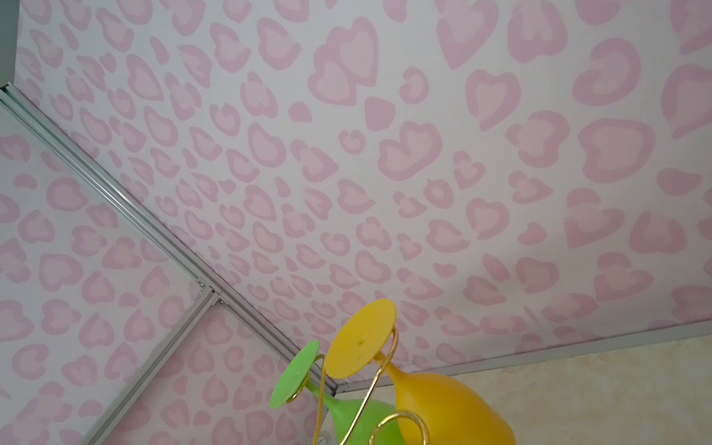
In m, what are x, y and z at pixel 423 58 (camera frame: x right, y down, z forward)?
(0.075, -0.173, 0.457)

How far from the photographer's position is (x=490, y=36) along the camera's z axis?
1.370 feet

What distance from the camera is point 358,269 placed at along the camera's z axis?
2.310 ft

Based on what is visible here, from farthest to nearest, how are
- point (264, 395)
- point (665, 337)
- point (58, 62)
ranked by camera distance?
point (264, 395) > point (58, 62) > point (665, 337)

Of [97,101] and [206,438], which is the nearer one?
[97,101]

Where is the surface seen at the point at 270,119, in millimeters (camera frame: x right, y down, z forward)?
(-132, -143, 595)

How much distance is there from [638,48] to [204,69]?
538 millimetres

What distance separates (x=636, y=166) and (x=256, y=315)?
798 millimetres

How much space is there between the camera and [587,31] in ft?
1.25

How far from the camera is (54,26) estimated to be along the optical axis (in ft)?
2.15

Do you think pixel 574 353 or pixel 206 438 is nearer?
pixel 574 353

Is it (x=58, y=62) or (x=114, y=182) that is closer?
(x=58, y=62)

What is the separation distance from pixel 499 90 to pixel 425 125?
94 millimetres

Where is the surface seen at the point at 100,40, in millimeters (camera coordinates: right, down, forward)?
(-417, -273, 638)

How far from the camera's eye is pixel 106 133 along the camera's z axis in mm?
763

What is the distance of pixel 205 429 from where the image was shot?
0.80 meters

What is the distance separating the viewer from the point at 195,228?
83.4 cm

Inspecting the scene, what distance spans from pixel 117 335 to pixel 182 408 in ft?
0.64

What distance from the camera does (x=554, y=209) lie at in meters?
0.49

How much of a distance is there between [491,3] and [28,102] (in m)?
0.89

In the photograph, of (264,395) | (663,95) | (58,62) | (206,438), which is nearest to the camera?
(663,95)

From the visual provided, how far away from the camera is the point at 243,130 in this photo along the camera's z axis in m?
0.63

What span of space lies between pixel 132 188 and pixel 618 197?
0.88 m
